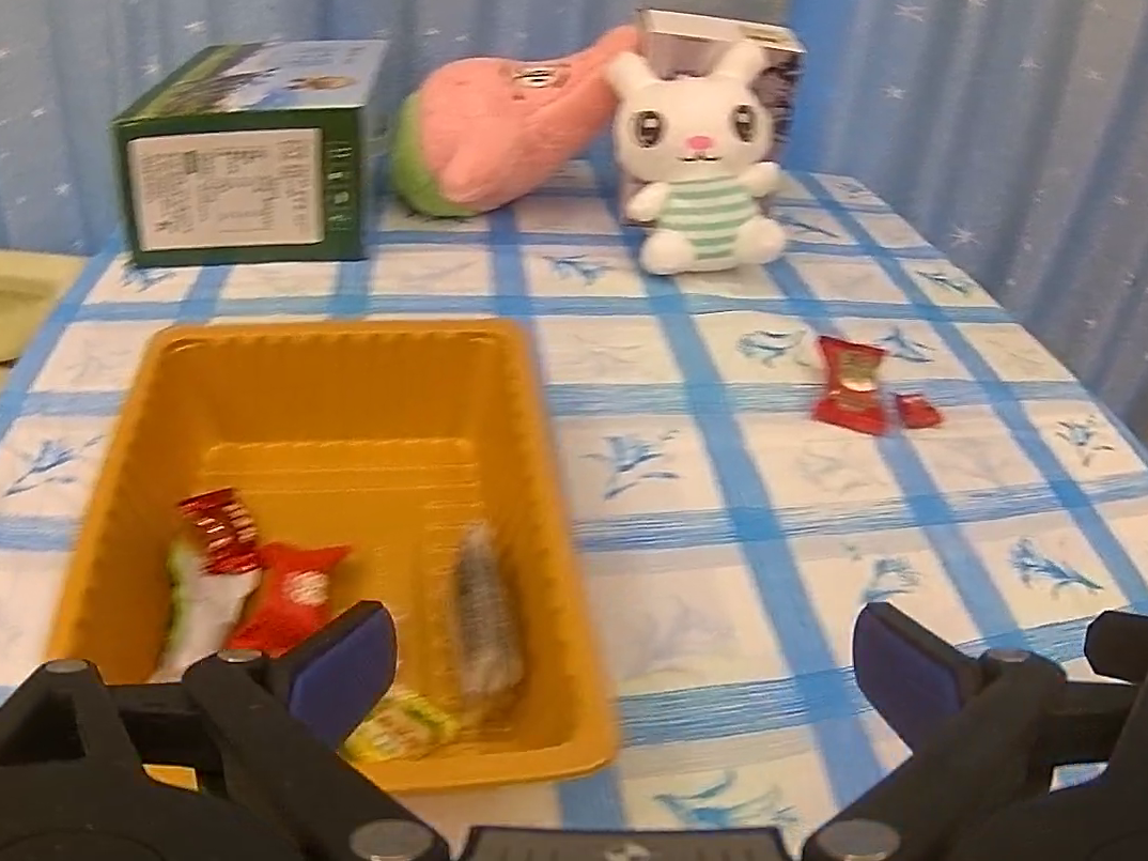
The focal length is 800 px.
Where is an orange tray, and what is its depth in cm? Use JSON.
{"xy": [376, 440], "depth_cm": 44.7}
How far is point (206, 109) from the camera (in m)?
0.508
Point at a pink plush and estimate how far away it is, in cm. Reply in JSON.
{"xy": [495, 125], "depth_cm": 62.5}
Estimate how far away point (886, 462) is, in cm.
49.6
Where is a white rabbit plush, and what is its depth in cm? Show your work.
Location: (697, 135)
Edges: (687, 78), (710, 270)
Size in the image = √((710 − 687)² + (270 − 78)²) = 193 px
Physical size ≈ 15.6 cm
Depth = focal length × physical size ÷ size in the image = 800 × 15.6 ÷ 193 = 64.7 cm
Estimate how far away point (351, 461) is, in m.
0.432
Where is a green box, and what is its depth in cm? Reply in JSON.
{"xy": [246, 159], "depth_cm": 53.2}
